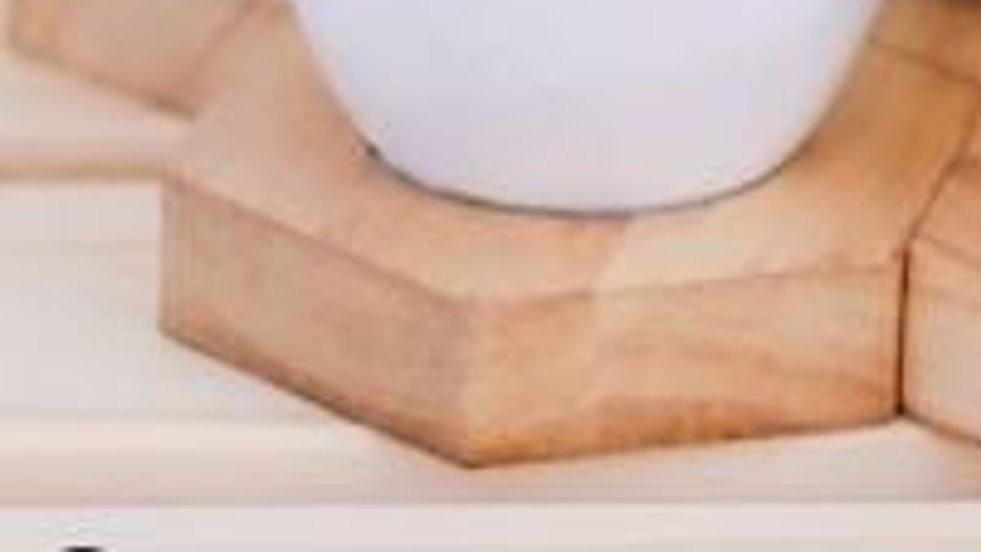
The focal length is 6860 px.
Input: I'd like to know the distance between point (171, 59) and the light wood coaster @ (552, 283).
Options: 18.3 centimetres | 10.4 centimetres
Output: 10.4 centimetres
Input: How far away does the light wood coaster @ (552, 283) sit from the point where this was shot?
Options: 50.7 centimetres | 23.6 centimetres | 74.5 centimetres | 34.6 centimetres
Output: 74.5 centimetres
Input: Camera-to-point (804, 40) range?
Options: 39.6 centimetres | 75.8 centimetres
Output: 75.8 centimetres
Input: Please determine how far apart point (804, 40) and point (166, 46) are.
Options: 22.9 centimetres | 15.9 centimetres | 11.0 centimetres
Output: 11.0 centimetres
